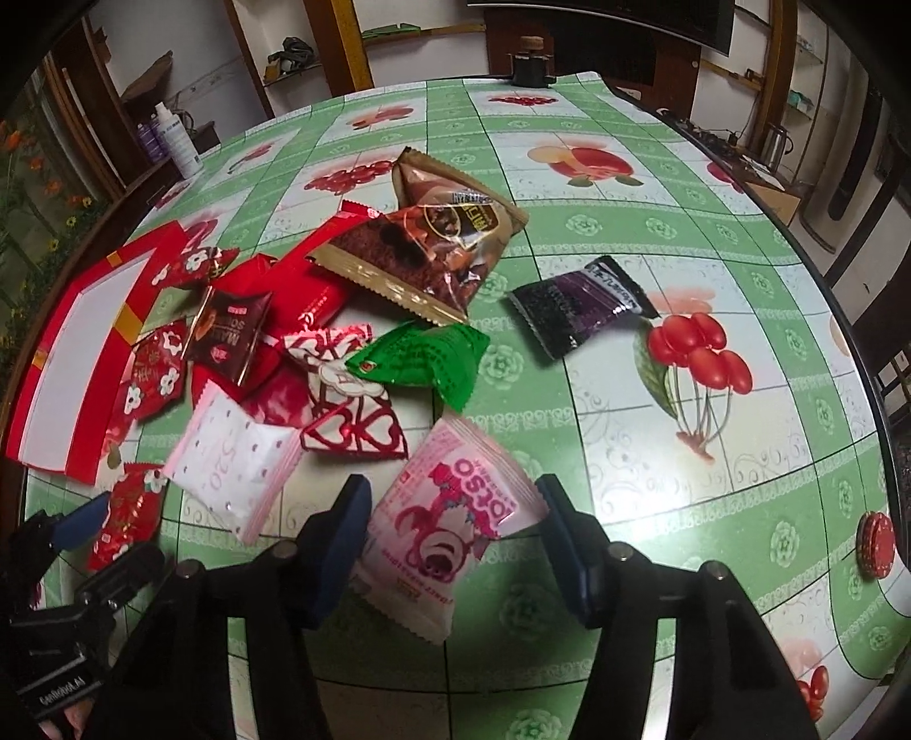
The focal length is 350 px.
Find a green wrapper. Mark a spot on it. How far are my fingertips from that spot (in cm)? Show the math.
Where the fingertips would meet: at (452, 488), depth ≈ 12.9 cm
Green wrapper: at (427, 356), depth ≈ 12.6 cm
Ahead = object depth - fingertip depth = 12.6 - 12.9 = -0.3 cm
Right of the fingertips ≈ -0.9 cm
Down from the fingertips ≈ -4.9 cm
Straight-line distance = √(ahead² + right² + down²) = √((-0.3)² + (-0.9)² + (-4.9)²) = 5.0 cm
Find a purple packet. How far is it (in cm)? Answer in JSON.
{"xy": [581, 305], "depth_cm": 14.5}
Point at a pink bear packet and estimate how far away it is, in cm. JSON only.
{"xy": [450, 524], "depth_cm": 10.1}
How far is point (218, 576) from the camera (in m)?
0.064
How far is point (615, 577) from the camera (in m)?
0.065
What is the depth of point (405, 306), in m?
0.154
